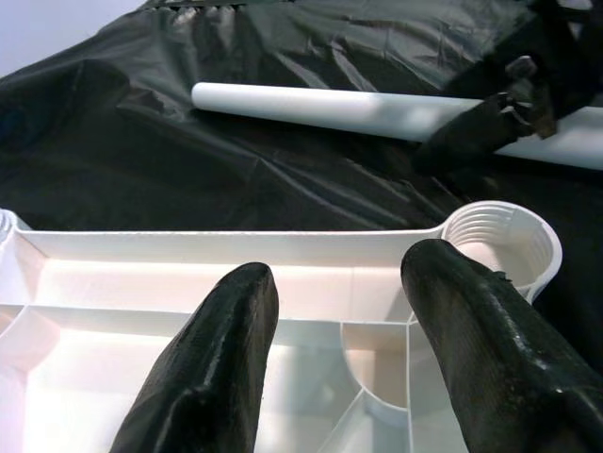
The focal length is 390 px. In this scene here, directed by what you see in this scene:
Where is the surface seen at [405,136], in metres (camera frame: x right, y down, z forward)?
(0.078, -0.072, 0.305)

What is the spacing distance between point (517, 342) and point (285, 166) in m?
0.27

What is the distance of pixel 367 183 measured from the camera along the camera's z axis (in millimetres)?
296

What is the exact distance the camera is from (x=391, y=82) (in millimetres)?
350

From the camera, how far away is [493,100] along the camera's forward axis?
0.730 feet

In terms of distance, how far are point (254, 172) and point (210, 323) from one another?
259 millimetres

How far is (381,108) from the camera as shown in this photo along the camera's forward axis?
0.31m

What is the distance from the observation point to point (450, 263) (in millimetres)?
83

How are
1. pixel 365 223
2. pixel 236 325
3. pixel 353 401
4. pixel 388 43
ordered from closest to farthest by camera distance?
pixel 236 325, pixel 353 401, pixel 365 223, pixel 388 43

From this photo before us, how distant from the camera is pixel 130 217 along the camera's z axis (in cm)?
31.1

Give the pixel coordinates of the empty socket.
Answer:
(499, 242)

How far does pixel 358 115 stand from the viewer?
0.32 metres

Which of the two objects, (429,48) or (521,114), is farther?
(429,48)

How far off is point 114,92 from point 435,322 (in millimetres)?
445

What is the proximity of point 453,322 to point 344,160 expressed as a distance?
248 millimetres

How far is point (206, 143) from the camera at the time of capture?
348mm

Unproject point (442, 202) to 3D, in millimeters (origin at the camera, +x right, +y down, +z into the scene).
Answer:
(97, -18, 275)

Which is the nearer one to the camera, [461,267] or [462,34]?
[461,267]
